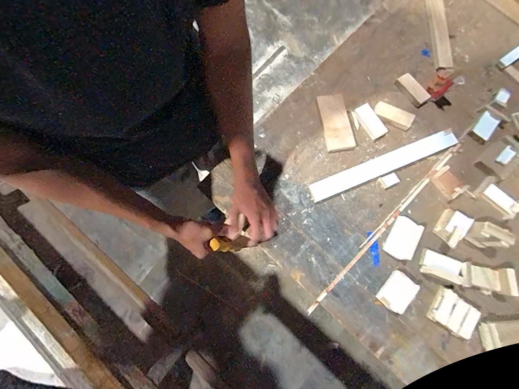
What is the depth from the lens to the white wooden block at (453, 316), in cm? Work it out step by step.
Edge pixels: (433, 299), (476, 327)
Actual span parallel to the image plane ≈ 11.1 cm
Apparent span = √((476 - 433)² + (327 - 299)²) = 51 px
Focal length ≈ 250 px
Depth = focal length × actual span / apparent span = 250 × 11.1 / 51 = 54.4 cm
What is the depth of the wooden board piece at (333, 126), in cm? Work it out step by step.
Edge pixels: (329, 95), (342, 150)
Actual span parallel to the image plane ≈ 15.2 cm
Apparent span = √((342 - 329)² + (150 - 95)²) = 57 px
Depth = focal length × actual span / apparent span = 250 × 15.2 / 57 = 66.7 cm
